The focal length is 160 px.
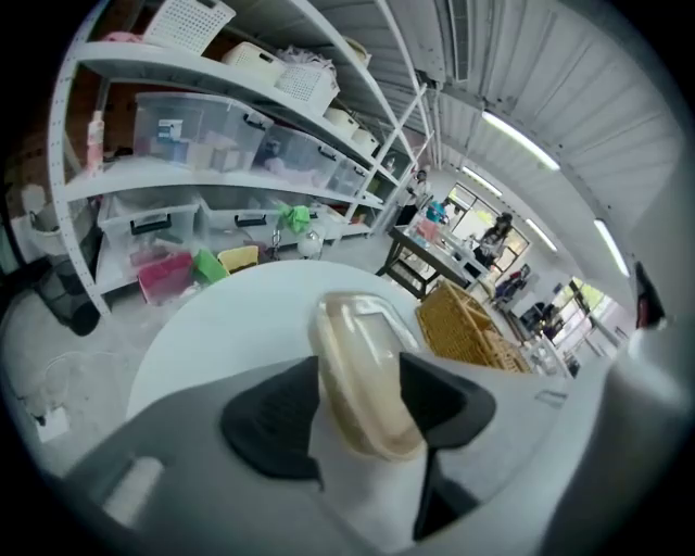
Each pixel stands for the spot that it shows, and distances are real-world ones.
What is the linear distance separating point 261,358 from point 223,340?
0.041m

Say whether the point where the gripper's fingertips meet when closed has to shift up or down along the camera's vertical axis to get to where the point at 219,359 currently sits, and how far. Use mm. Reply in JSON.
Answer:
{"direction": "down", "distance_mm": 20}

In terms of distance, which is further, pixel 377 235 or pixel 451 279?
pixel 377 235

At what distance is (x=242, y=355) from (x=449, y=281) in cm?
33.9

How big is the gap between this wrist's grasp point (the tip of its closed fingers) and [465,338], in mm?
181

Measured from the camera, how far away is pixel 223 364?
0.365ft

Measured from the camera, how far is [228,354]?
0.394ft

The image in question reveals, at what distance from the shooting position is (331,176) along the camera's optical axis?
109.1 centimetres

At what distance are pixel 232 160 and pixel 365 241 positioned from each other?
7.203ft

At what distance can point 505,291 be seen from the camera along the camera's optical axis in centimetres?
393.6

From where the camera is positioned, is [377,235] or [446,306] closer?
[446,306]

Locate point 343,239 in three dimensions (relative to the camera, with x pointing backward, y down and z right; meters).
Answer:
(-2.218, -0.516, -0.153)

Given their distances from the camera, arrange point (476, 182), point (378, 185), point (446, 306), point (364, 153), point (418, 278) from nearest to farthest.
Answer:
point (446, 306) → point (364, 153) → point (418, 278) → point (378, 185) → point (476, 182)

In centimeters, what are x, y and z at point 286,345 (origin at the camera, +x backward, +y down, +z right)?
(-15.8, 7.2, -7.2)

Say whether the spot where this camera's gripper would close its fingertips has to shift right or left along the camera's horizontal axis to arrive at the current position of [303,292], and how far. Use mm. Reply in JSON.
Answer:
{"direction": "left", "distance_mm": 81}

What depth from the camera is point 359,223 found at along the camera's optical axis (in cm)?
251.9

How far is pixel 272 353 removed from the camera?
0.473ft

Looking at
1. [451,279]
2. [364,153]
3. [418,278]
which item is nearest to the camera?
[451,279]

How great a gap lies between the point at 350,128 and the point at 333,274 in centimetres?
127.6

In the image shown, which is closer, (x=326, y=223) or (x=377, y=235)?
(x=326, y=223)

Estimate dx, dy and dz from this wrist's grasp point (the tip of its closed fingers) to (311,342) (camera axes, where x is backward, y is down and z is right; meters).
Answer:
(-0.065, 0.021, -0.057)

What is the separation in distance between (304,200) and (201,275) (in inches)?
39.83

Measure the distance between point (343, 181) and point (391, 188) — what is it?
1401 millimetres

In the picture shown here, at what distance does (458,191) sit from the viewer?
4357mm

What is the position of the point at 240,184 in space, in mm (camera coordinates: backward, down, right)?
(-625, -441, -542)

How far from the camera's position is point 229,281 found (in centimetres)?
17.2

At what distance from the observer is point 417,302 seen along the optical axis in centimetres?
37.3
